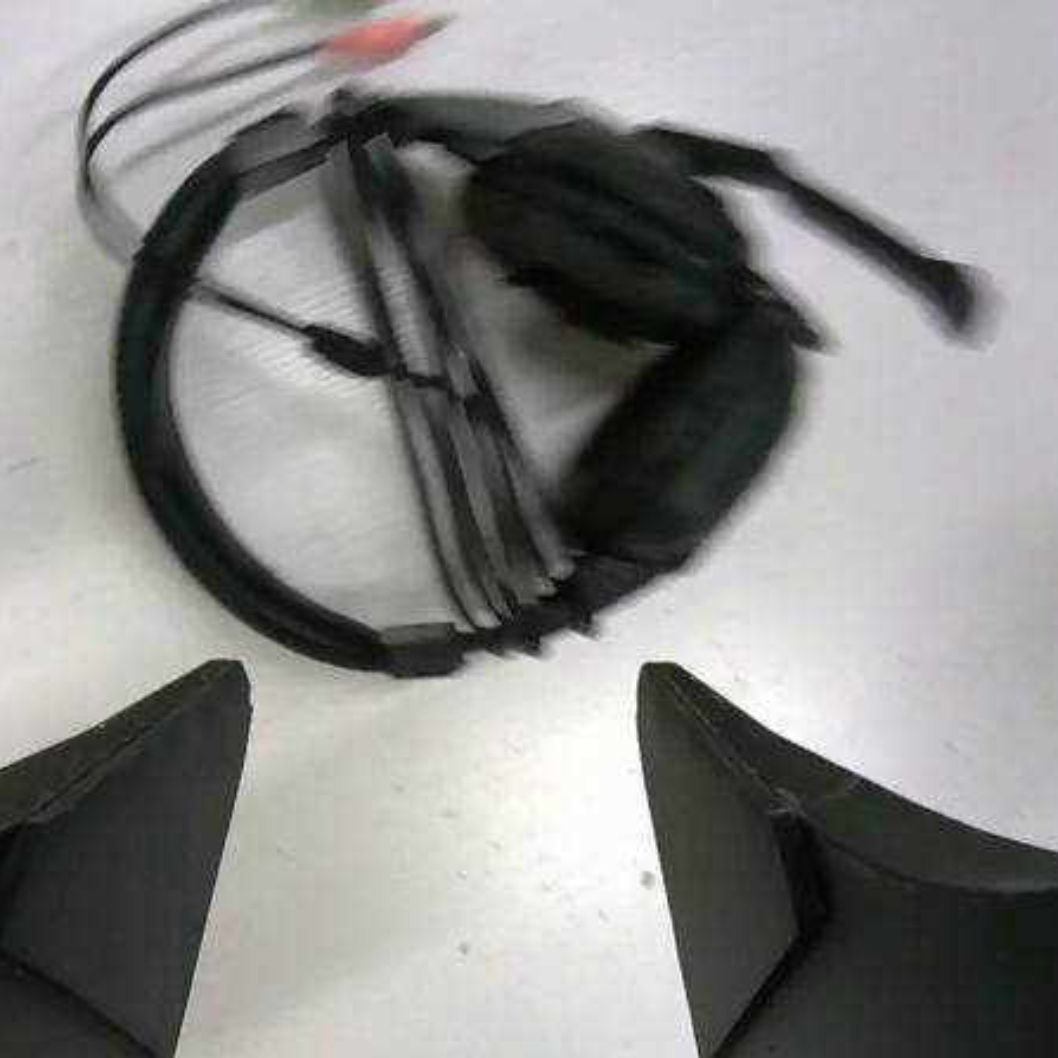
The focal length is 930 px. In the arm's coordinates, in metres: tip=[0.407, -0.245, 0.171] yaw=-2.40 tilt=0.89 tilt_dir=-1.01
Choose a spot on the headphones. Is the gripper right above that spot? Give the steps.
Headphones: at (597, 218)
Spot straight below the gripper: (372, 618)
Gap right in the picture ≈ 0.055 m
Gap up in the picture ≈ 0.110 m
Picture right, in the arm's axes = (cos(yaw), sin(yaw)) = (cos(-2.40), sin(-2.40)) = (-0.737, -0.675)
Picture up, in the arm's axes = (-sin(yaw), cos(yaw)) = (0.675, -0.737)
Move = gap right · picture right + gap up · picture up = 0.055 · (-0.737, -0.675) + 0.110 · (0.675, -0.737) = (0.034, -0.118) m
New position = tip + move = (0.407, -0.245) + (0.034, -0.118) = (0.441, -0.363) m
Distance to move = √(0.034² + (-0.118)²) = 0.123 m
Lined up (within 0.02 m)? 0.123 ≥ 0.02, so no
